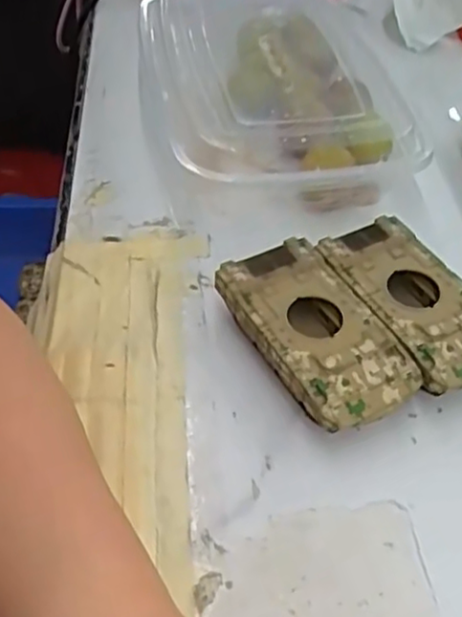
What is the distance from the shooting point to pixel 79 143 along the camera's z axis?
41.5 cm

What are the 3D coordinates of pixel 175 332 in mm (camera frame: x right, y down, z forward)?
(-26, 11, 312)

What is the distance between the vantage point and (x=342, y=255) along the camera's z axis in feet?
1.04

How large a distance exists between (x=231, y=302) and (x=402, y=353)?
0.260 feet

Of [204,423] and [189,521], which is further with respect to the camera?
[204,423]

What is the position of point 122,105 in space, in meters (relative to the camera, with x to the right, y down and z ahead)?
(-0.071, -0.134, 0.441)

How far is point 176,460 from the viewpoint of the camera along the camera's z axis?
268 millimetres

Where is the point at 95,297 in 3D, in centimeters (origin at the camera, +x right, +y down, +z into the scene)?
(-6.5, -0.5, 32.0)

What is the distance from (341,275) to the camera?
311mm

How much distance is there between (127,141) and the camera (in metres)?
0.41

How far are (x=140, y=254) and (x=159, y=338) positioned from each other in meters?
0.06

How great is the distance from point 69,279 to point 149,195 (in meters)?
0.07

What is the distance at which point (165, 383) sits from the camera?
0.29 meters

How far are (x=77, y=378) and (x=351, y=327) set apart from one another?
0.12 m

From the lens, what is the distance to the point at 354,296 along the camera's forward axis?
0.30m

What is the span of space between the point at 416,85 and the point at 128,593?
1.458 feet

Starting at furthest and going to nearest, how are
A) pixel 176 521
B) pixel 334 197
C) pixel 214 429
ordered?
1. pixel 334 197
2. pixel 214 429
3. pixel 176 521

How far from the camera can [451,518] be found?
25.8 cm

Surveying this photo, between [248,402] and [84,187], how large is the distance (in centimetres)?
17.0

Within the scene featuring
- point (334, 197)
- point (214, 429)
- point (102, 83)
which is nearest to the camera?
point (214, 429)

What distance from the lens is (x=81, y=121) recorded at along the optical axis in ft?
1.41

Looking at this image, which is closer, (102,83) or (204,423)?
(204,423)
